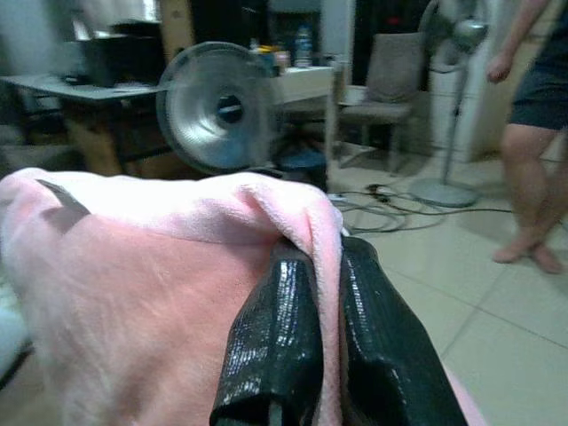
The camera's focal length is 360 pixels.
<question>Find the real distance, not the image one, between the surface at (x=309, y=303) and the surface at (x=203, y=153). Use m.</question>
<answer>about 1.166m</answer>
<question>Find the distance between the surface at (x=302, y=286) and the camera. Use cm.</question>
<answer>about 6.8cm</answer>
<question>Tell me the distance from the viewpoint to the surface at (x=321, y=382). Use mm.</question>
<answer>about 61mm</answer>
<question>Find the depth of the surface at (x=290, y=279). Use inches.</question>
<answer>about 2.7in</answer>
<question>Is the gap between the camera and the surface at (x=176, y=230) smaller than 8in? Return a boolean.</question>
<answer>true</answer>
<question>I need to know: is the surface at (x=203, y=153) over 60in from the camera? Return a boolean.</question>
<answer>false</answer>
